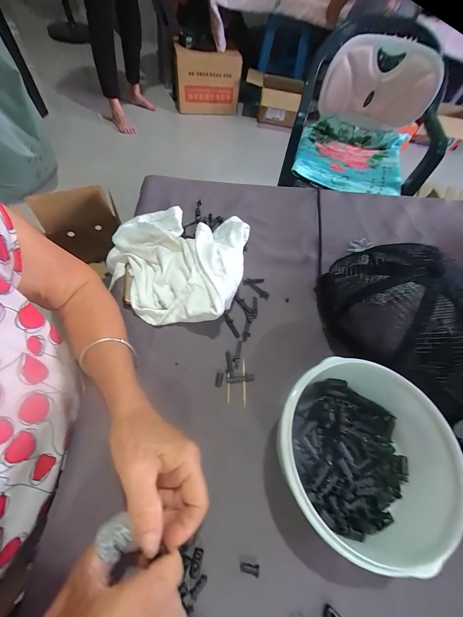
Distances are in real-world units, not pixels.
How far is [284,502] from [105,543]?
0.168 meters

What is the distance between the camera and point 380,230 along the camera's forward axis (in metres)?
0.471

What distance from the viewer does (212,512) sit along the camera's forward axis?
24.8 centimetres

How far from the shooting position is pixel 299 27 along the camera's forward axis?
1037 mm

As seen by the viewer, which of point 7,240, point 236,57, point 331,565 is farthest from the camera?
point 236,57

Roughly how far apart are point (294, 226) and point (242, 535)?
1.458ft

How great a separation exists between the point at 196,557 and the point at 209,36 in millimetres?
2022

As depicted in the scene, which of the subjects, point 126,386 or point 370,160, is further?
point 370,160

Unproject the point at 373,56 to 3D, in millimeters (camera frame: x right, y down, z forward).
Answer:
(380, -674, 653)

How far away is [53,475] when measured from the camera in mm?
252

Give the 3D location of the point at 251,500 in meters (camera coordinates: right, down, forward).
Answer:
(0.021, 0.200, 0.254)

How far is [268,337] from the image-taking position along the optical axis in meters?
0.353

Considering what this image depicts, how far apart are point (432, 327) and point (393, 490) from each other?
179 mm

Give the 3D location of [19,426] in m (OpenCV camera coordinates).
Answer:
(-0.184, 0.102, 0.212)

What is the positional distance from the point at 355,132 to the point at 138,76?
57.48 inches

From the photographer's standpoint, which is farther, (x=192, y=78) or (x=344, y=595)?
(x=192, y=78)

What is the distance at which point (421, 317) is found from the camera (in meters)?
0.250

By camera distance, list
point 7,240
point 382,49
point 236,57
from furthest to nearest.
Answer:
point 236,57, point 382,49, point 7,240

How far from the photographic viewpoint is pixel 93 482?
0.829 ft

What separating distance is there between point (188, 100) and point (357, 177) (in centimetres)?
131.1

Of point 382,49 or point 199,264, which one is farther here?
point 382,49

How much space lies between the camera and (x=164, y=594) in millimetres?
161

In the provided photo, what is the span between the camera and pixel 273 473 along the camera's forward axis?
10.44 inches
